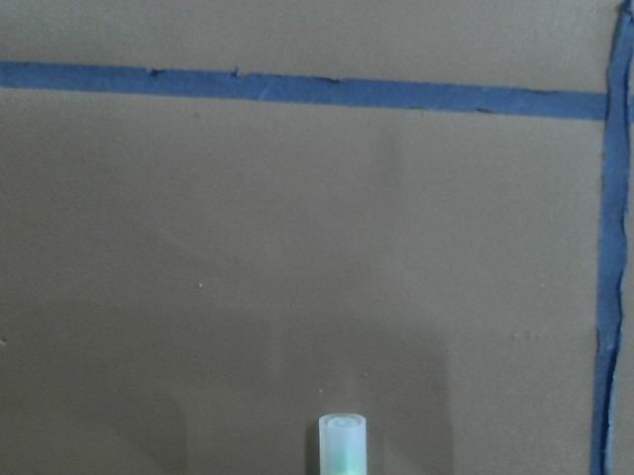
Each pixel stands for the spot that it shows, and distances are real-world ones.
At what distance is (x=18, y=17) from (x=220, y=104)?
0.276 ft

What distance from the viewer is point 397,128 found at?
0.17m

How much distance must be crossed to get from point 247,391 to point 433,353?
0.223 ft

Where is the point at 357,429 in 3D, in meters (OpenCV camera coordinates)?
(0.014, 0.067, 0.162)

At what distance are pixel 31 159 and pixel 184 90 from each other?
0.205 feet

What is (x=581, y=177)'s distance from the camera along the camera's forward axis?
16.5 cm

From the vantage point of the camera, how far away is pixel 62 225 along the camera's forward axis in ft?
0.55

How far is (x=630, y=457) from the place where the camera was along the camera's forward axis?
0.528 ft

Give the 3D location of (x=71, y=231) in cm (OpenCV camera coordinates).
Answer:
(-9.0, -0.3, 16.9)

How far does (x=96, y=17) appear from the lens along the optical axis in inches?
6.73

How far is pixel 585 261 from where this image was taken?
164 millimetres

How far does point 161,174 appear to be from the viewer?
0.553 feet

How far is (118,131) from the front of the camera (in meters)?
0.17

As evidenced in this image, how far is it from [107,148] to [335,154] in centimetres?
8.4

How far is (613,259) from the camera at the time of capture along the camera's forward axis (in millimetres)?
164

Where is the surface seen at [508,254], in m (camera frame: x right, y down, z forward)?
(0.069, 0.005, 0.165)

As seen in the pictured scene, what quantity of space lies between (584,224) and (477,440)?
86 millimetres

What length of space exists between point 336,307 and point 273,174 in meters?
0.05
